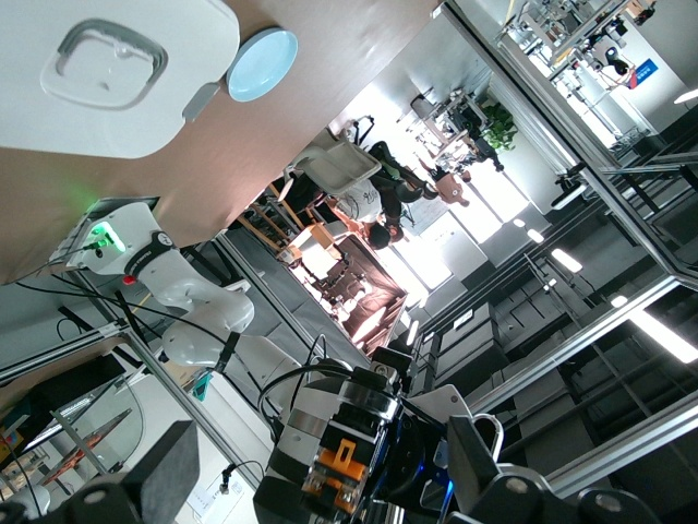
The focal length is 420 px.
Prompt: What is the distance between the camera and pixel (x=301, y=104)? Give it in metres.
Response: 1.24 m.

Prompt: camera to the switch @ (x=346, y=472) distance pls
Give it in metres.
Response: 0.23 m.

Prompt: If you measured from the camera, would pixel (x=316, y=51) or pixel (x=360, y=177) be closer?
Response: Pixel (x=316, y=51).

Prompt: Does the camera see pixel (x=361, y=60) from a shorter distance than pixel (x=486, y=441)?
Response: No.

Prompt: Depth reading at pixel (x=283, y=152)? Give it in metres.
Response: 1.46 m.

Prompt: What is the distance between the camera and pixel (x=634, y=233)? Give it in metres.
Response: 1.31 m.

Prompt: Length of the straight line joining pixel (x=361, y=60) and pixel (x=486, y=441)? Give it in metres.
Response: 1.22 m.

